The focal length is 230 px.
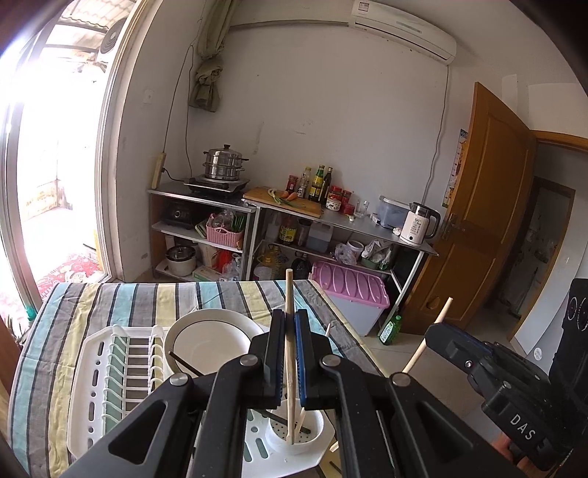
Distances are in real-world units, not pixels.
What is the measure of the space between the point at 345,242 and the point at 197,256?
1110 millimetres

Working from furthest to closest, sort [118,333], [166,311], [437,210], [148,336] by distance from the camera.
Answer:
[437,210] → [166,311] → [148,336] → [118,333]

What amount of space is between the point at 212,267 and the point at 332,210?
0.95m

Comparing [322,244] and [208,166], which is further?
[322,244]

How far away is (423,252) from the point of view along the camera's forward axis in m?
1.19

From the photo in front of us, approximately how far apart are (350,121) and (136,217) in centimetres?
155.7

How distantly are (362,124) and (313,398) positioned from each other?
1.68 metres

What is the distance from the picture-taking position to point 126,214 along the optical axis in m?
1.06

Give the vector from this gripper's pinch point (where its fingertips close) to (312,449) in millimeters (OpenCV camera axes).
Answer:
(30, 230, 97)

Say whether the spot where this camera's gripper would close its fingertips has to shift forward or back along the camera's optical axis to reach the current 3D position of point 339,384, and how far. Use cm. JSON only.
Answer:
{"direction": "back", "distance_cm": 6.2}

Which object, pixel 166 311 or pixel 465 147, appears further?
pixel 465 147

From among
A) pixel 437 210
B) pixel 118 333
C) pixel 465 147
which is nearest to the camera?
pixel 118 333

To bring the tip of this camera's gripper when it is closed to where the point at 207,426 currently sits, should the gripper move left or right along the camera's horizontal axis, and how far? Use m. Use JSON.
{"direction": "left", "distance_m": 0.023}

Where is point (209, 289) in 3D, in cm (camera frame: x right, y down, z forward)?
(-19.5, 7.5, 51.0)

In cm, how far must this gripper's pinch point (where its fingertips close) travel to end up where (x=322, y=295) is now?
48.8

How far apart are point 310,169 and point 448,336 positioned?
1.53 metres

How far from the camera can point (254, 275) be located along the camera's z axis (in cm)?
154.2

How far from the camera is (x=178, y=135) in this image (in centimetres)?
125.3

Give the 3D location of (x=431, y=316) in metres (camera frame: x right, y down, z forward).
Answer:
(1.105, 0.467, 1.496)

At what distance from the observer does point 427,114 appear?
1197 mm

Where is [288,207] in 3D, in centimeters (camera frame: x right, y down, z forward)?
(-1.6, -26.5, 118.9)

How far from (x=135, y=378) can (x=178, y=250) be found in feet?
4.56

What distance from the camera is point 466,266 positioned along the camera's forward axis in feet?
4.24

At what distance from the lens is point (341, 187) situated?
1532 millimetres

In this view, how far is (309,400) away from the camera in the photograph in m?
0.07

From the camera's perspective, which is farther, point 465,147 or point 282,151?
point 282,151

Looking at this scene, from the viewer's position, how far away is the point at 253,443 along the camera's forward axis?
0.748 feet
